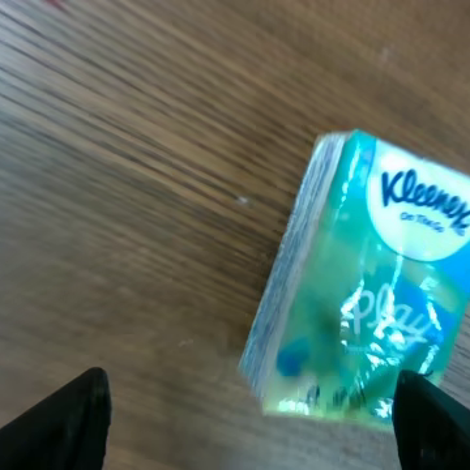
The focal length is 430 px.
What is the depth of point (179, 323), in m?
0.127
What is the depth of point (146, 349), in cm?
12.7
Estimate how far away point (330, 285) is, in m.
0.102
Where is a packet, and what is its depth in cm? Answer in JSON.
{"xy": [393, 222], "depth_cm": 10.1}
